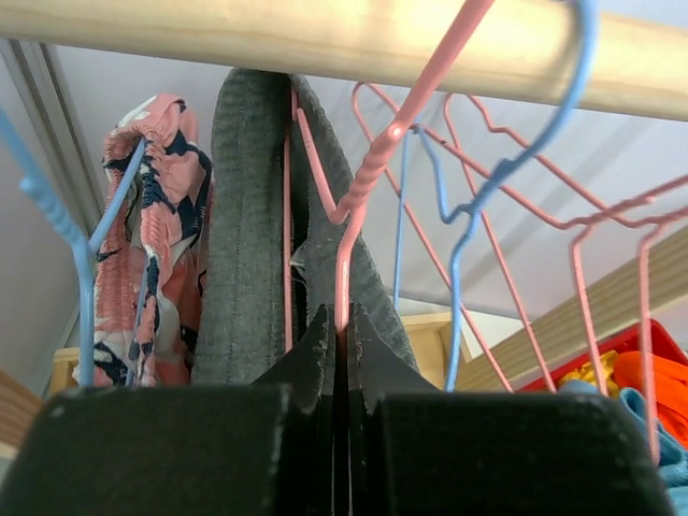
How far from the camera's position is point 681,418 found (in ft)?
1.94

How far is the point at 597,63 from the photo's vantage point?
11.0cm

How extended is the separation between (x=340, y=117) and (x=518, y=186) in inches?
8.95

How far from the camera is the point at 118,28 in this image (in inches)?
3.17

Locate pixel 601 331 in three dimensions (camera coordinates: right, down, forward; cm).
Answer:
(24.3, 6.7, 39.0)

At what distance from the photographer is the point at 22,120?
0.40 m

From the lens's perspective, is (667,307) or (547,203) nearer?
(667,307)

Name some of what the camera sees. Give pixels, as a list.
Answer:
- empty blue hanger (505, 160)
- pink hanger (366, 183)

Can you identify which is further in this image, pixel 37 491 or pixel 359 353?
pixel 359 353

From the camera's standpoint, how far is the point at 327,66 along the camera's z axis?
3.65 inches

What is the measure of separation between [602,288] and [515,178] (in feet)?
0.52

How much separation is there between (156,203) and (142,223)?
0.01 m

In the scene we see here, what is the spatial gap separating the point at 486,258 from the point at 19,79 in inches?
22.99

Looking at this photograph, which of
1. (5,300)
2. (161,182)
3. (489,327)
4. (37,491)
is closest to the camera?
(37,491)

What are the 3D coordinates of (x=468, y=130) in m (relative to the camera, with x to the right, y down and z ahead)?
(0.125, -0.134, 0.425)

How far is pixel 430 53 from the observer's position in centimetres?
9.4

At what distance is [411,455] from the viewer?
0.03m

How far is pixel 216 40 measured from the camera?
84 millimetres
